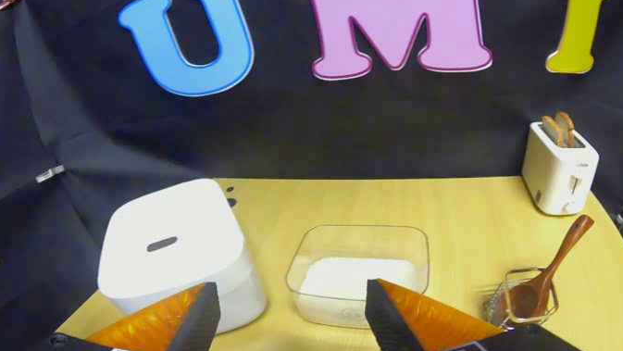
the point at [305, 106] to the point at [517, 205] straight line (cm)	56.8
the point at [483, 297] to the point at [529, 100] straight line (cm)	49.0
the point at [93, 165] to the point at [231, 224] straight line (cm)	60.2
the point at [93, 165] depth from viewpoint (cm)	70.2
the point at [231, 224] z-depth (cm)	41.4
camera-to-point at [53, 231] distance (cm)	67.3
